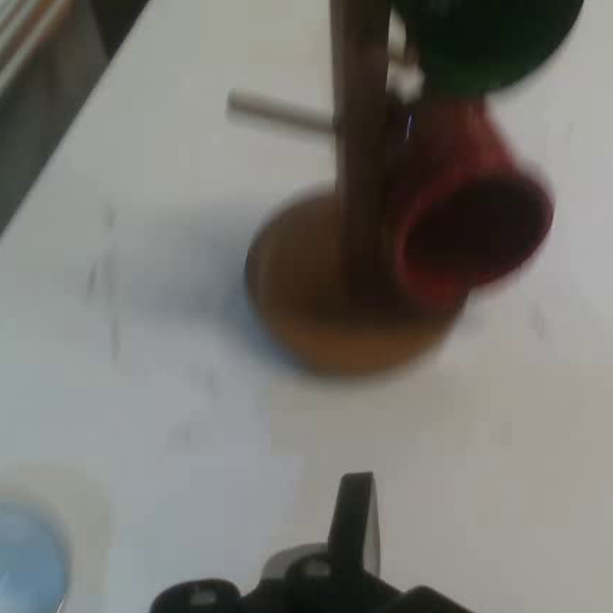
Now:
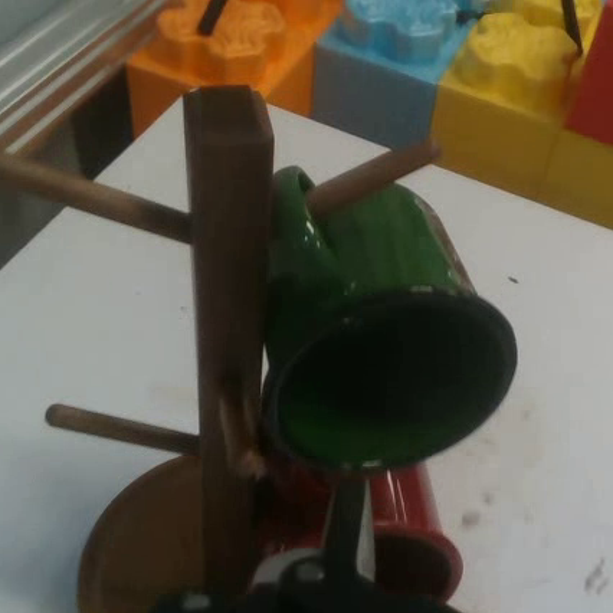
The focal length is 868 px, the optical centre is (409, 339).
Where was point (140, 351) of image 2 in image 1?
[228, 136]
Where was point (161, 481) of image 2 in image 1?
[281, 222]
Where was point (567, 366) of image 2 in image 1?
[597, 93]
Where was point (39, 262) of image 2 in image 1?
[120, 79]
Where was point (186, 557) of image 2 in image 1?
[317, 276]
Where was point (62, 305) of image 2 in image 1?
[151, 110]
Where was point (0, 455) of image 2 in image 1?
[141, 229]
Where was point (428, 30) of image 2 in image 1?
out of view
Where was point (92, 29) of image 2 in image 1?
out of view
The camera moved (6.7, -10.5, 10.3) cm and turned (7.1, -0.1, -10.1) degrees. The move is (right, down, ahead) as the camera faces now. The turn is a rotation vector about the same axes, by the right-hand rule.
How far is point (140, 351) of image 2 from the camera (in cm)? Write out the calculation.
In image 1: (228, 136)
Lens distortion: small
Corrected for the turn = (228, 136) rotated by (-7.1, 0.1, 10.1) degrees = (262, 219)
Parallax in y = 219 - 351 = -132 px
Pixels from centre = 219 - 339 = -120 px
Depth = (focal length * move down - pixels from centre * move ahead) / parallax = (868 * (-10.5) - (-120) * 10.3) / (-132) = (-9114 - (-1236)) / (-132) = -7878 / (-132) = 59.7 cm
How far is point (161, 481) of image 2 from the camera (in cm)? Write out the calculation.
In image 1: (281, 222)
Lens distortion: small
Corrected for the turn = (281, 222) rotated by (-7.1, 0.1, 10.1) degrees = (297, 310)
Parallax in y = 310 - 481 = -171 px
Pixels from centre = 310 - 339 = -29 px
Depth = (focal length * move down - pixels from centre * move ahead) / parallax = (868 * (-10.5) - (-29) * 10.3) / (-171) = (-9114 - (-298.7)) / (-171) = -8815.3 / (-171) = 51.6 cm
